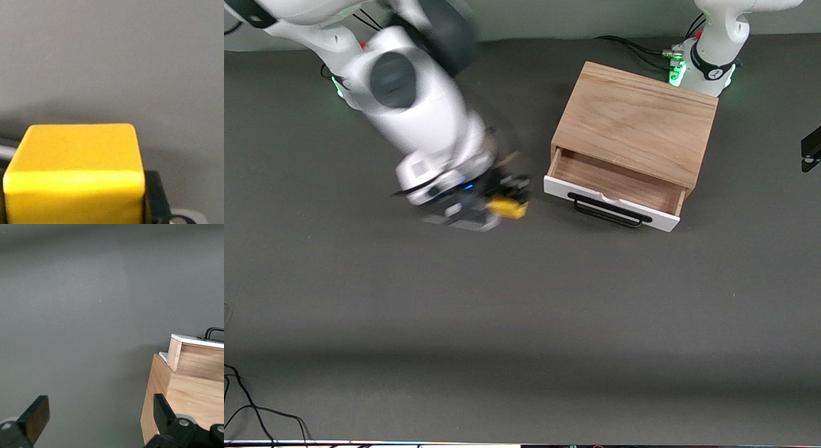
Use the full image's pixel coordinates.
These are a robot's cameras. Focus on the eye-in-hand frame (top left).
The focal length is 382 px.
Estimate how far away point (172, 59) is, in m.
0.49
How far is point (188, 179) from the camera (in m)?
0.52
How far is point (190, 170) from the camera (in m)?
0.52
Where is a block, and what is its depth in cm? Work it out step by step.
Pixel: (73, 202)
Opposite edges: (6, 209), (144, 207)
Size in pixels = sqrt((144 - 6)^2 + (209 - 207)^2) = 138 px
Physical size: about 4.8 cm
Depth = focal length * physical size / size in pixels = 382 * 4.8 / 138 = 13.3 cm
